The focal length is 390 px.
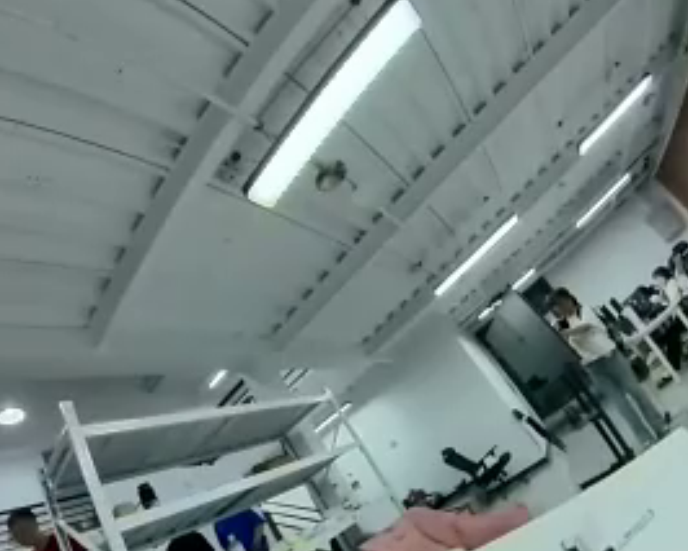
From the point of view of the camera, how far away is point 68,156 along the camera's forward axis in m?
1.550

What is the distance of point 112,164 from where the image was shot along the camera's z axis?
5.682 ft

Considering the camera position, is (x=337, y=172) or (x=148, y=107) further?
(x=337, y=172)

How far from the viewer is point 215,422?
1957mm

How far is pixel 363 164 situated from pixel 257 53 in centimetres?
129.9

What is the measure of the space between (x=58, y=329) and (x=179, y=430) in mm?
1101

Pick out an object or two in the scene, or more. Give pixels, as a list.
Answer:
- table (645, 516)

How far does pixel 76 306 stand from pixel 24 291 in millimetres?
362

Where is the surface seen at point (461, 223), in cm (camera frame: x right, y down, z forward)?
(130.0, -59.3, 452.2)

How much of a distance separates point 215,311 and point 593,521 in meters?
2.836

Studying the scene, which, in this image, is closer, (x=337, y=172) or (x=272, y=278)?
(x=337, y=172)

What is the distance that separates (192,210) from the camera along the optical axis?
2.253 m

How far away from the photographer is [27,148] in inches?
54.77

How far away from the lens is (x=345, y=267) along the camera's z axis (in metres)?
3.596

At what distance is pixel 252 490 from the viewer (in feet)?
5.793

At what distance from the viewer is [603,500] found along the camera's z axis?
0.771 m

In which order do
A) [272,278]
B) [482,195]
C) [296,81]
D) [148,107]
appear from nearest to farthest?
[148,107]
[296,81]
[272,278]
[482,195]

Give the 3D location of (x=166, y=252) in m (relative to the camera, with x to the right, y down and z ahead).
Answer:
(-1.082, -0.185, 2.317)
